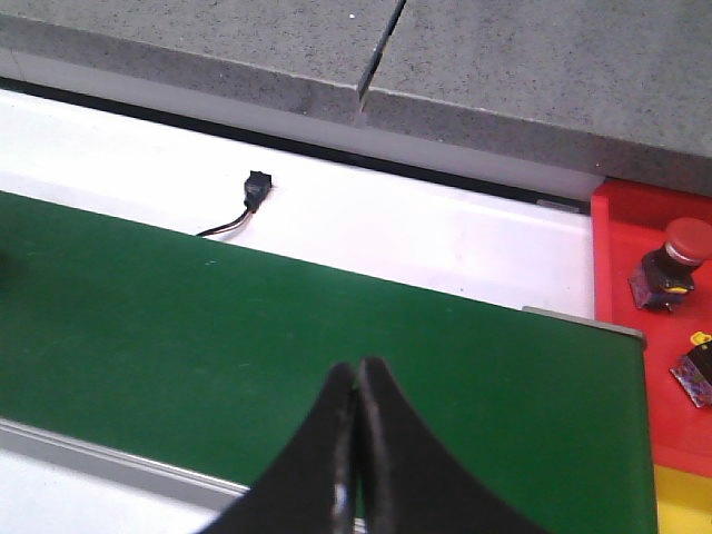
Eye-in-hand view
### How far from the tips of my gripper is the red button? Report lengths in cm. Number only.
36

